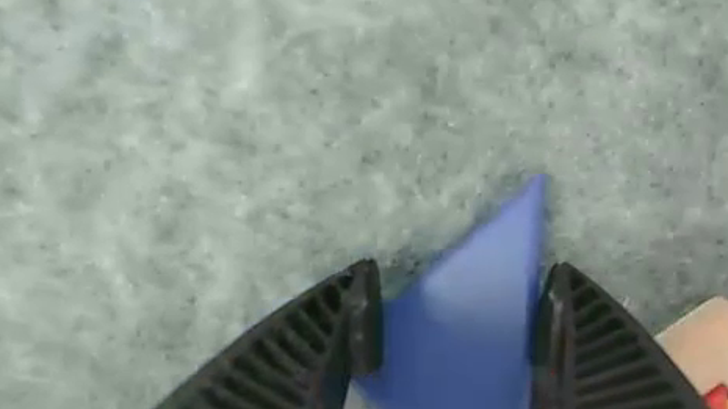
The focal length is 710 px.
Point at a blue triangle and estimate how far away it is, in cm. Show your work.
Position in the image: (451, 384)
Edges: (384, 353), (528, 363)
Size in pixels = √((528 - 384)² + (363 - 353)²) = 144 px
Actual size ≈ 2.5 cm
Depth = focal length · actual size / size in pixels = 710 · 2.5 / 144 = 12.3 cm
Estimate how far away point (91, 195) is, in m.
0.14
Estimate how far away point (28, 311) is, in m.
0.14
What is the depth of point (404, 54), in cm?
14.1
